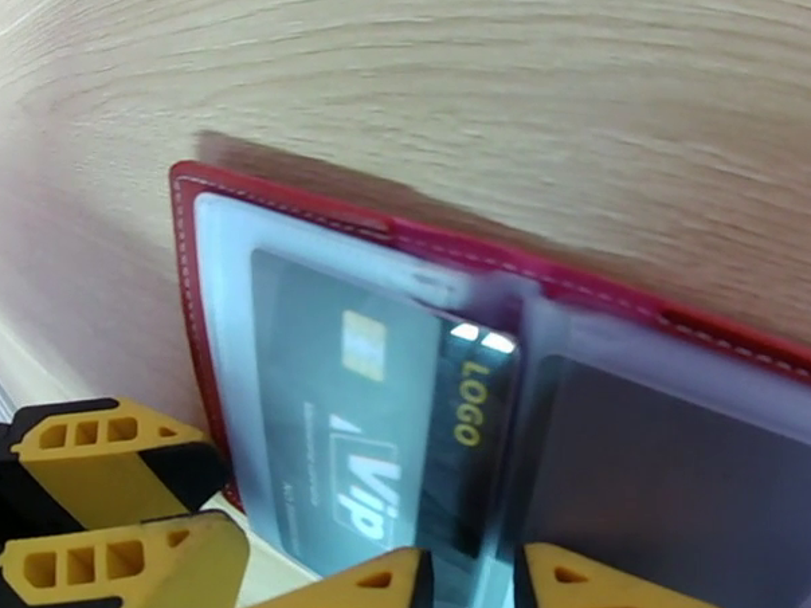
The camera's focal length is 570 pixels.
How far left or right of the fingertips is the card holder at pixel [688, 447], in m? 0.028 m right
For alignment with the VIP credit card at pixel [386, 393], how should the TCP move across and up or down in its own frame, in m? 0.016 m left, 0.026 m up
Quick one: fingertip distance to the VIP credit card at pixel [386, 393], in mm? 35 mm
